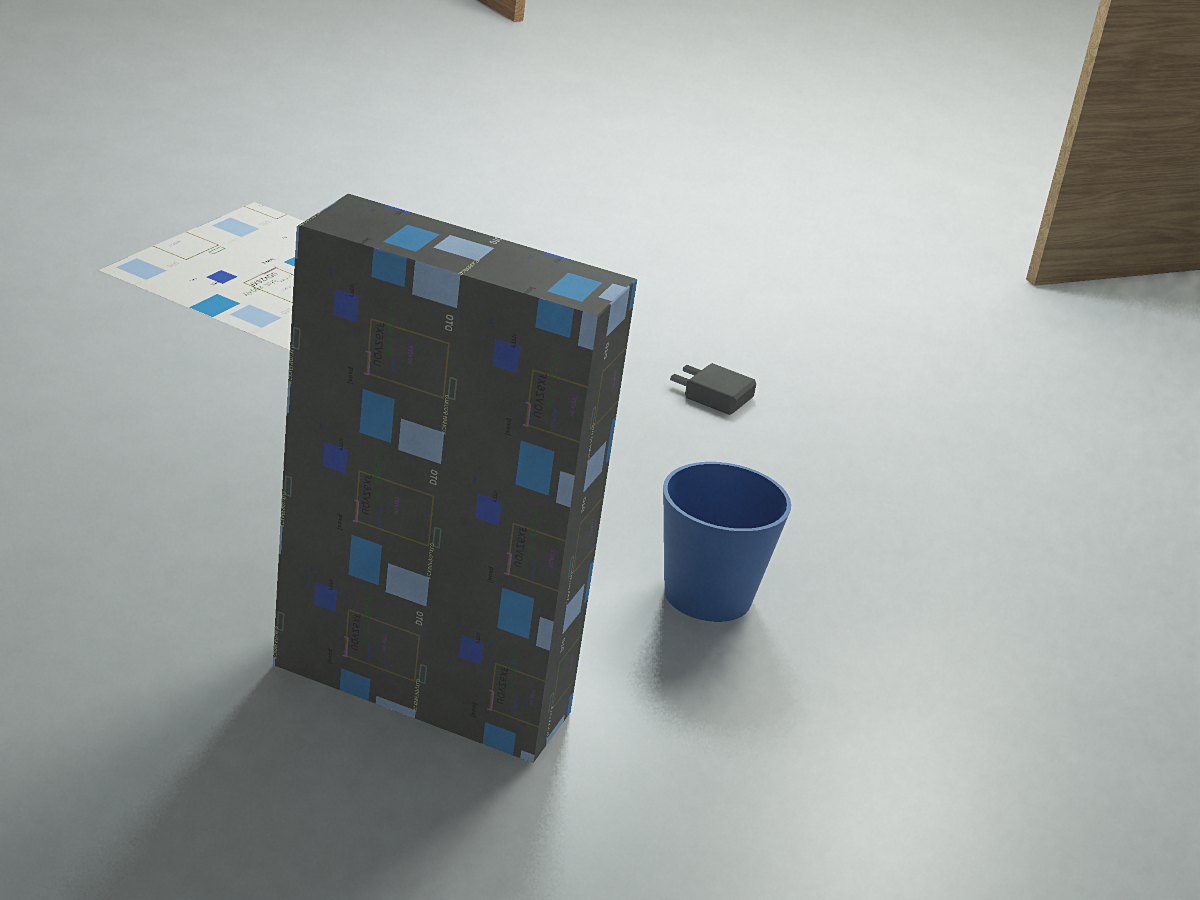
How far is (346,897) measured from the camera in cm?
104.1

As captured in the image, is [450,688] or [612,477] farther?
[612,477]

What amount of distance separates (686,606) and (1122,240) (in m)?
0.806

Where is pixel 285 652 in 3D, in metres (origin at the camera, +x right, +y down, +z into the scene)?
(-0.197, 0.127, 1.197)

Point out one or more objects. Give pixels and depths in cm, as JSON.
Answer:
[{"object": "box", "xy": [444, 468], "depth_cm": 108.7}, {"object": "cup", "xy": [713, 554], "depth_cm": 127.3}]

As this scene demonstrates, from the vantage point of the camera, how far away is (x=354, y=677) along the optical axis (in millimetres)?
1184

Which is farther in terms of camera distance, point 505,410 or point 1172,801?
point 1172,801

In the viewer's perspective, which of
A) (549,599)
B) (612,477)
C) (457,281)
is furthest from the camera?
(612,477)

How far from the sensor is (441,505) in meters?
1.099

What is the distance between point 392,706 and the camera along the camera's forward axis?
1.182m

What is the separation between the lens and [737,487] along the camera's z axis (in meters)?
1.336

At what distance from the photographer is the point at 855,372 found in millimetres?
1666

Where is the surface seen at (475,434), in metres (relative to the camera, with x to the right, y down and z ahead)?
(-0.070, -0.009, 1.069)

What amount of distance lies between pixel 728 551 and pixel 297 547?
292mm

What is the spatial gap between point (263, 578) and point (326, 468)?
0.637 feet

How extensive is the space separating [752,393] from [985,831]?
0.526 m

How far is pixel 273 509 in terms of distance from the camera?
1361 millimetres

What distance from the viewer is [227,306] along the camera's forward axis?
161.9cm
